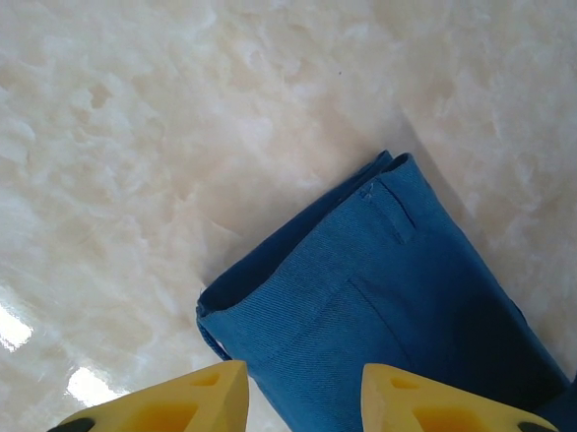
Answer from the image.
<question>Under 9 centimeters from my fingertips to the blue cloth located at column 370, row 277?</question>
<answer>No</answer>
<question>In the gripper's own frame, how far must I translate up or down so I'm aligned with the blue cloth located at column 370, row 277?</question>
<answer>6.2 centimeters down</answer>
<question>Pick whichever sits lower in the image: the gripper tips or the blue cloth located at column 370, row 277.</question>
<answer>The gripper tips</answer>
